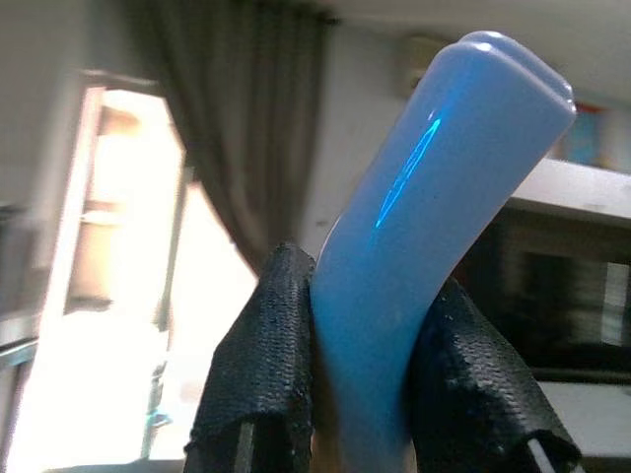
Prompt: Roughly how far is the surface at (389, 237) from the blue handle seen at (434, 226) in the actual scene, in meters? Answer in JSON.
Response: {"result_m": 0.008}

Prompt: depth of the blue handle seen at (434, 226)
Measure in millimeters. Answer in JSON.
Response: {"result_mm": 66}

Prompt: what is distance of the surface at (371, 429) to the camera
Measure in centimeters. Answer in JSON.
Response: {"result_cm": 7.1}

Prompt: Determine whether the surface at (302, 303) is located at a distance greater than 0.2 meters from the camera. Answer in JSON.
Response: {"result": false}

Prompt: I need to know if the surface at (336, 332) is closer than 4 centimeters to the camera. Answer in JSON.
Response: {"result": false}

